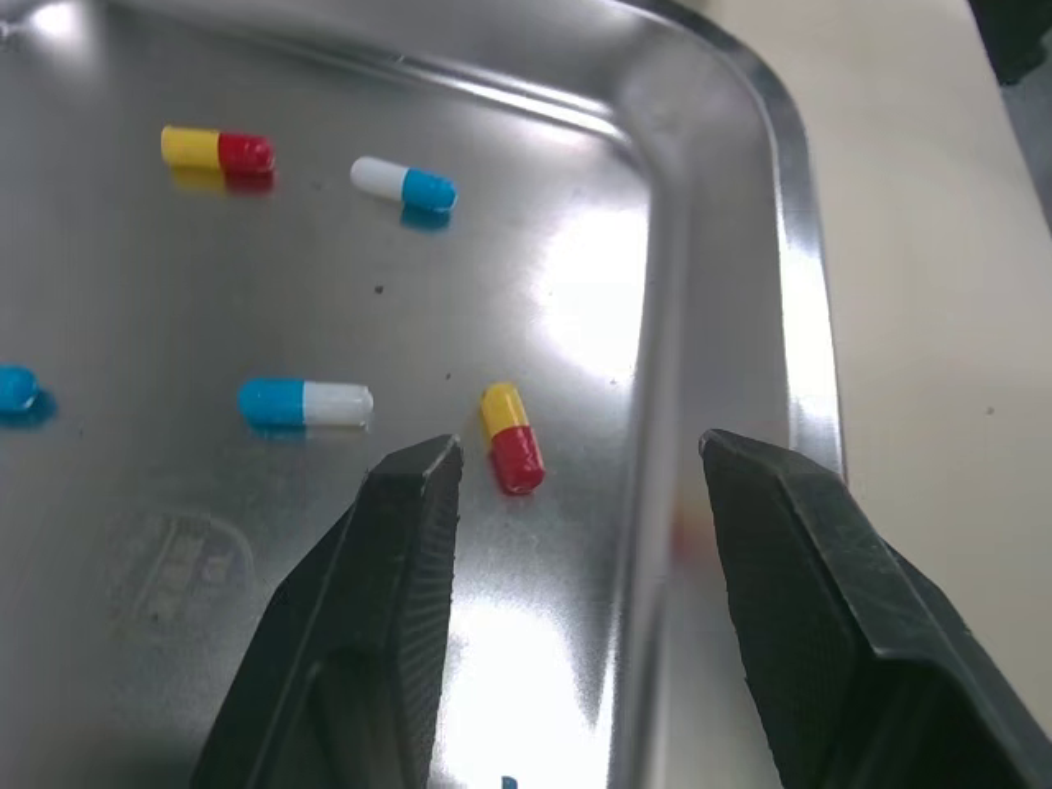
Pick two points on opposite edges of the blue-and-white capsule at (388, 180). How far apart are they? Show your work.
Actual size ≈ 2.4 cm
Endpoints: (350, 170), (456, 199)
Size in pixels = sqrt((456 - 350)^2 + (199 - 170)^2) = 110 px
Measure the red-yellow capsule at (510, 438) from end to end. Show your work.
Actual size ≈ 2.0 cm
Endpoints: (494, 385), (527, 492)
Size in pixels = sqrt((527 - 494)^2 + (492 - 385)^2) = 112 px
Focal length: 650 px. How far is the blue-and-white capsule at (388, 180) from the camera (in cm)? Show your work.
Depth = focal length * actual size / size in pixels = 650 * 2.4 / 110 = 14.2 cm
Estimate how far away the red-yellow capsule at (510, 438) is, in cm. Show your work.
Depth = focal length * actual size / size in pixels = 650 * 2.0 / 112 = 11.6 cm
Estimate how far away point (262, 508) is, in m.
0.103
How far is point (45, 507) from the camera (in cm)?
9.7
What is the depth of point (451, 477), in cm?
9.3
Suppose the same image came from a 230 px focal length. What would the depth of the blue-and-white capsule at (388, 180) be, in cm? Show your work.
Depth = focal length * actual size / size in pixels = 230 * 2.4 / 110 = 5.0 cm
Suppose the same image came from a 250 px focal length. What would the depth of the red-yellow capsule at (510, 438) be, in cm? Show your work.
Depth = focal length * actual size / size in pixels = 250 * 2.0 / 112 = 4.5 cm
